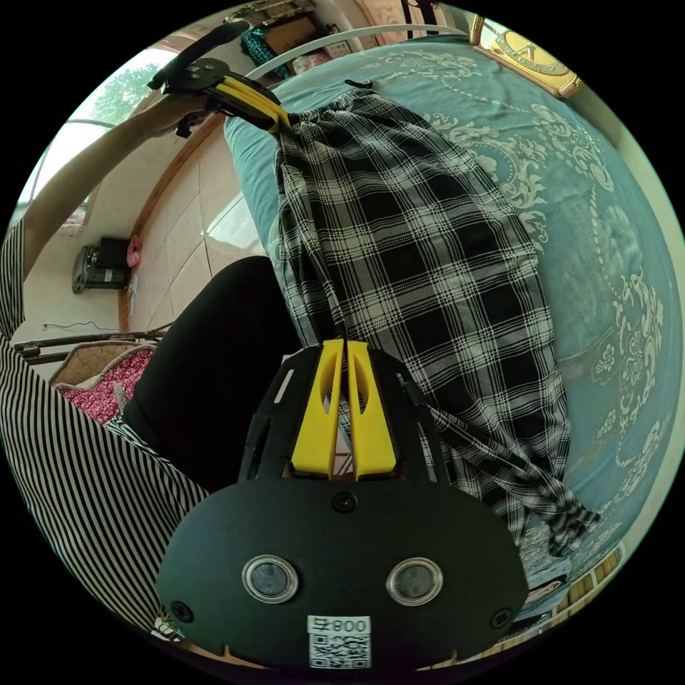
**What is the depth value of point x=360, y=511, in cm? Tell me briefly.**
Somewhere near 4.2 cm.

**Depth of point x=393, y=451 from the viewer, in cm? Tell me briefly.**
It's about 6.3 cm away.

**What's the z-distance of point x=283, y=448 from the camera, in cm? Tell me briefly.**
6.3 cm.

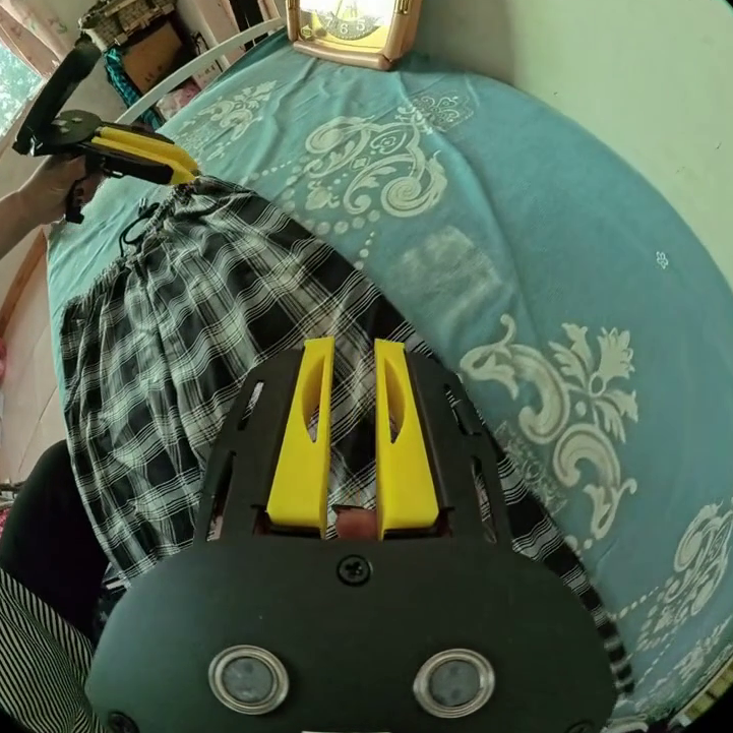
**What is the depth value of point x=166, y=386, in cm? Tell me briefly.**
Somewhere near 19.8 cm.

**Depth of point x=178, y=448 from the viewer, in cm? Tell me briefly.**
It's about 18.4 cm away.

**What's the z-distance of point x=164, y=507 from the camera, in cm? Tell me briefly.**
18.2 cm.

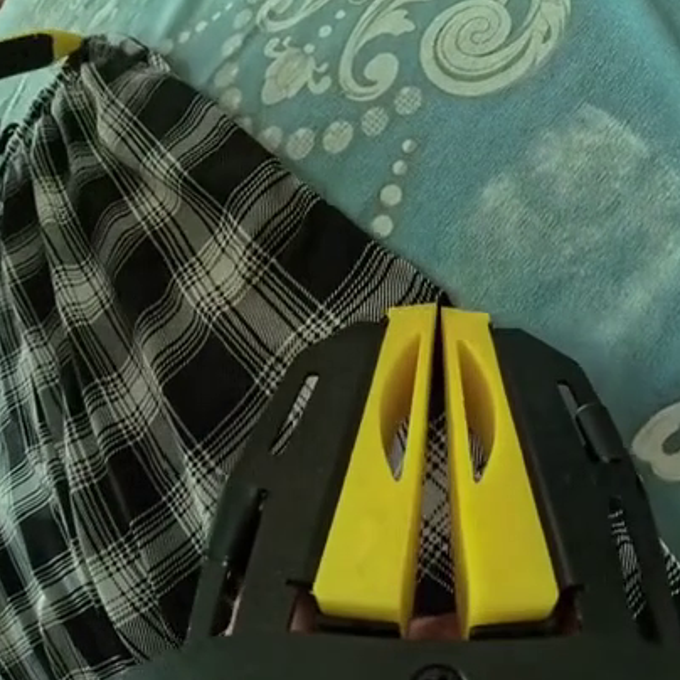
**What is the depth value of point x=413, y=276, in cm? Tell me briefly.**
Somewhere near 13.8 cm.

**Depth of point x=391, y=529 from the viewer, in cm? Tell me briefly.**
It's about 6.8 cm away.

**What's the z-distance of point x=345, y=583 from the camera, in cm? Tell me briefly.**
6.2 cm.

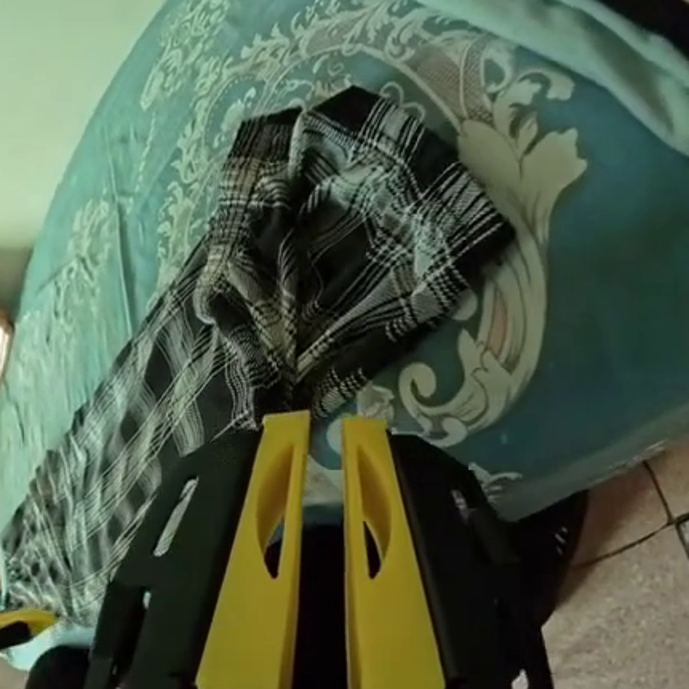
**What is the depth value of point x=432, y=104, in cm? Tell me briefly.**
Somewhere near 20.1 cm.

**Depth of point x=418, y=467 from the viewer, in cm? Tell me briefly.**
It's about 9.5 cm away.

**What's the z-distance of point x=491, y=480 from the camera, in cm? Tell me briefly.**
18.4 cm.

